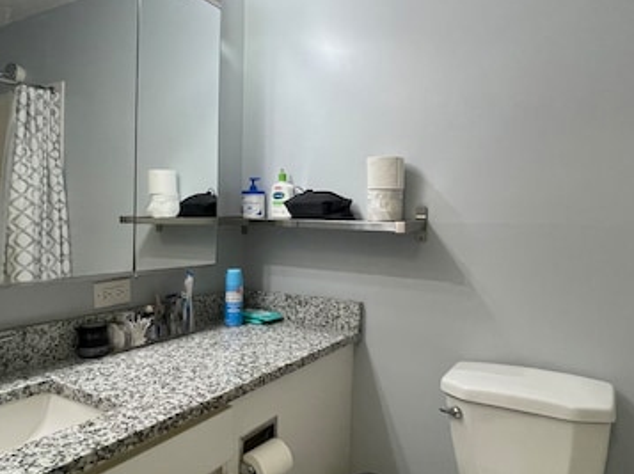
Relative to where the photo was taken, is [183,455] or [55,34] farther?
[55,34]

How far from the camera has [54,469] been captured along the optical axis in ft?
2.39

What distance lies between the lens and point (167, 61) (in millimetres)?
1506

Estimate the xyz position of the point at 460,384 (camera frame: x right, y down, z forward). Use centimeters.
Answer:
(41, 41, 118)

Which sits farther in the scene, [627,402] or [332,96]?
[332,96]

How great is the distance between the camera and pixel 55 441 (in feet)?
2.69

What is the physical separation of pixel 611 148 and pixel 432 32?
2.18 feet

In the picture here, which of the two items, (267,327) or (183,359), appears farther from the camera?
(267,327)

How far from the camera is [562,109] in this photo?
3.88 feet

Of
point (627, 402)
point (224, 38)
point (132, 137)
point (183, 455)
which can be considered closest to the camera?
point (183, 455)

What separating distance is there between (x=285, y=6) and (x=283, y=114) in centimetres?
44

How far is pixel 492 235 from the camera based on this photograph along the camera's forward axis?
1.30 meters

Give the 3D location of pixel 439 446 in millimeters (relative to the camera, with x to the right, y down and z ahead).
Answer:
(418, 695, 1419)

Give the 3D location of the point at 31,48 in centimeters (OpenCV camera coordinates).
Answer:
(-76, -51, 115)

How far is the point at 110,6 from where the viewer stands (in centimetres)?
133

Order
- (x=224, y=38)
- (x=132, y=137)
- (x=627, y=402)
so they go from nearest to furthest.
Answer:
(x=627, y=402) → (x=132, y=137) → (x=224, y=38)

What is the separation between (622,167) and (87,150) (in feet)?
5.07

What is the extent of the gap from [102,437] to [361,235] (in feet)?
3.26

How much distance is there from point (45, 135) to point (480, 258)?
4.36 ft

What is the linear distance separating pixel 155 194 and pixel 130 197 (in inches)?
3.5

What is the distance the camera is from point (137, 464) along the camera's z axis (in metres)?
0.86

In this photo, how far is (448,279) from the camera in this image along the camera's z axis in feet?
4.54

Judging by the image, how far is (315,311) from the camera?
164 cm
